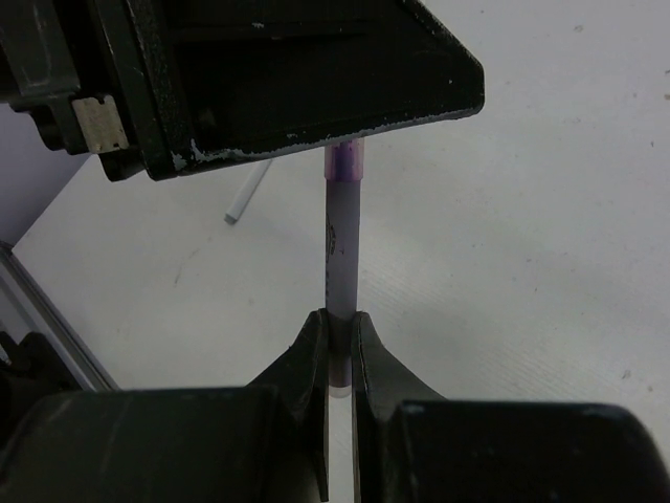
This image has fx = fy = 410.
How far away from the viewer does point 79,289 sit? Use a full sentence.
In this image, the depth of point 79,289 is roughly 469 millimeters.
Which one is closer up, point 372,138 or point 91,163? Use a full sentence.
When point 372,138 and point 91,163 are compared by distance to the camera, the closer is point 372,138.
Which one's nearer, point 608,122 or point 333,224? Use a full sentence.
In the depth comparison of point 608,122 and point 333,224, the closer one is point 333,224.
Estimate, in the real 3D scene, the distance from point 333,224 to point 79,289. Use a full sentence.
Point 79,289 lies at a distance from point 333,224 of about 458 millimeters.
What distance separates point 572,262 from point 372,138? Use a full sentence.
Going straight from point 572,262 to point 372,138 covers 216 millimeters.
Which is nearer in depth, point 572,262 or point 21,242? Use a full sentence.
Between point 572,262 and point 21,242, the one more in the foreground is point 572,262.
